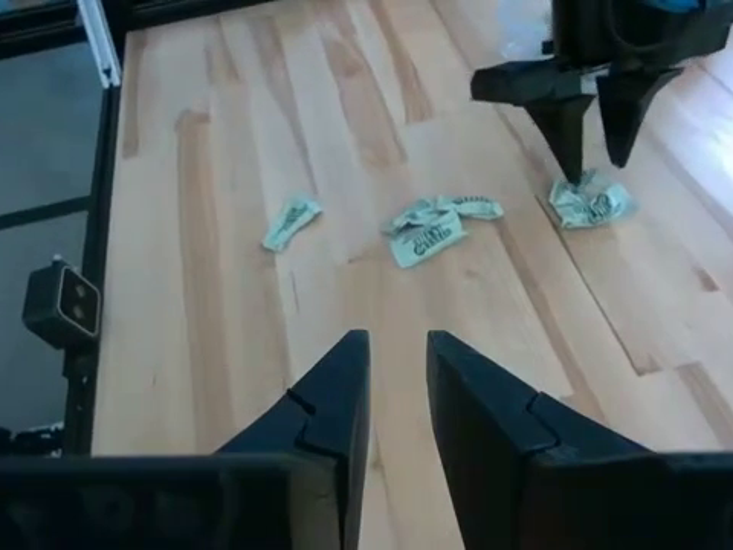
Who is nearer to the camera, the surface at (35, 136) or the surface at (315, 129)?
In this photo, of the surface at (35, 136) and the surface at (315, 129), the one closer to the camera is the surface at (315, 129).
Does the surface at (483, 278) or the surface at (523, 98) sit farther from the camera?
Ranking the surface at (483, 278) and the surface at (523, 98) by depth, the farther comes out as the surface at (483, 278).
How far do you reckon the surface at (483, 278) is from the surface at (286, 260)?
The real-world distance between the surface at (483, 278) and the surface at (286, 260) is approximately 6.1 inches.
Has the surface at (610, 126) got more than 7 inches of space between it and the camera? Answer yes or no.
Yes.
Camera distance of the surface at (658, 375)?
The scene depth at the surface at (658, 375) is 12.8 inches.
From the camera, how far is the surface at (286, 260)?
In this image, the depth of the surface at (286, 260) is roughly 15.8 inches.
